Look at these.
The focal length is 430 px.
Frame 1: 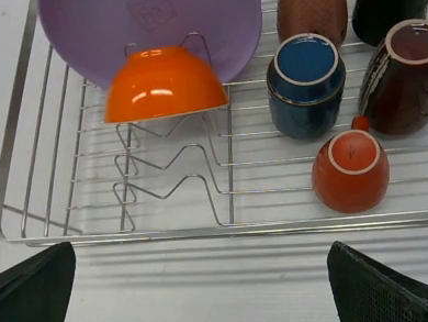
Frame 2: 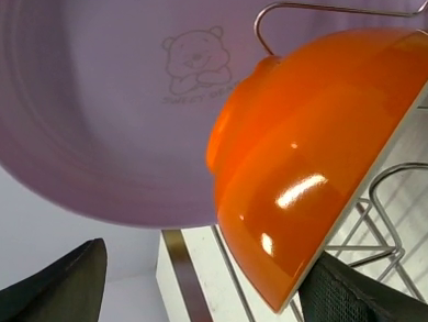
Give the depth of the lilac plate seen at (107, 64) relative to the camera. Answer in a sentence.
The lilac plate seen at (107, 64) lies at roughly 18.4 centimetres from the camera.
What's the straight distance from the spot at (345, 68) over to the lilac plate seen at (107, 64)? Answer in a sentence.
The actual distance between the spot at (345, 68) and the lilac plate seen at (107, 64) is close to 10.8 centimetres.
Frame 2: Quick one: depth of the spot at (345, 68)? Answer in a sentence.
From where the picture was taken, the spot at (345, 68) is about 11.3 centimetres away.
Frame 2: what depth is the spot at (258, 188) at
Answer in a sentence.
The spot at (258, 188) sits 11.7 centimetres from the camera.
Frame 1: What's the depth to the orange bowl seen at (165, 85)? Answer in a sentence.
The depth of the orange bowl seen at (165, 85) is 35.7 centimetres.
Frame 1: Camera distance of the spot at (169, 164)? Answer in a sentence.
The camera sees the spot at (169, 164) at a depth of 45.3 centimetres.
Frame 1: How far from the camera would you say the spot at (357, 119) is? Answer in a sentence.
The distance from the camera to the spot at (357, 119) comes out to 37.7 centimetres.
